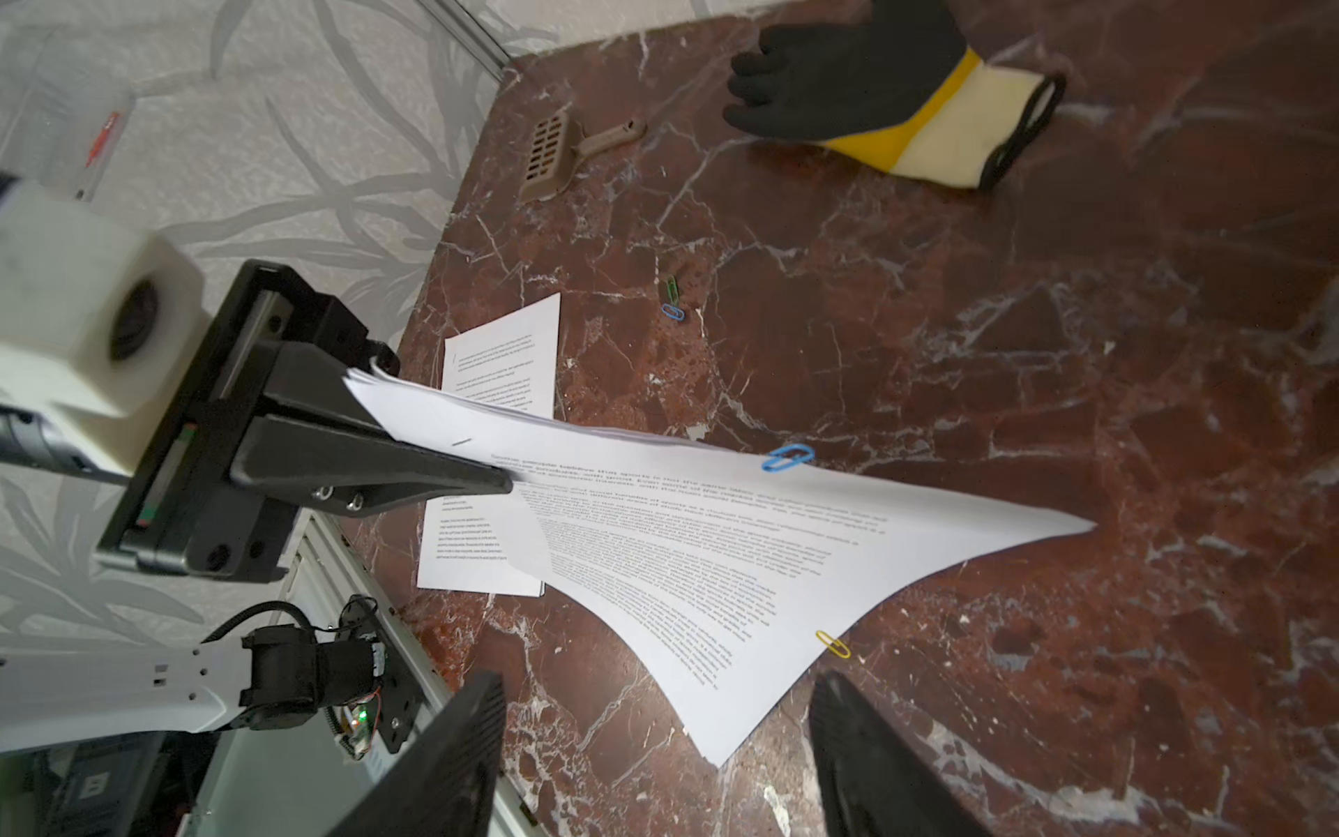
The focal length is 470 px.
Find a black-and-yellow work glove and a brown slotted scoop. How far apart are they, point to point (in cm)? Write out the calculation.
Black-and-yellow work glove: pixel (886, 91), depth ≈ 32.7 cm
Brown slotted scoop: pixel (560, 144), depth ≈ 54.5 cm
Gap across the image ≈ 28.3 cm
Depth gap = 54.5 − 32.7 = 21.8 cm
Total distance = √(gap across the image² + depth gap²) = √(28.3² + 21.8²) = 35.7 cm
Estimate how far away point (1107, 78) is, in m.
0.280
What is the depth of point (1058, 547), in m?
0.250
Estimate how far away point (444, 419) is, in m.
0.144
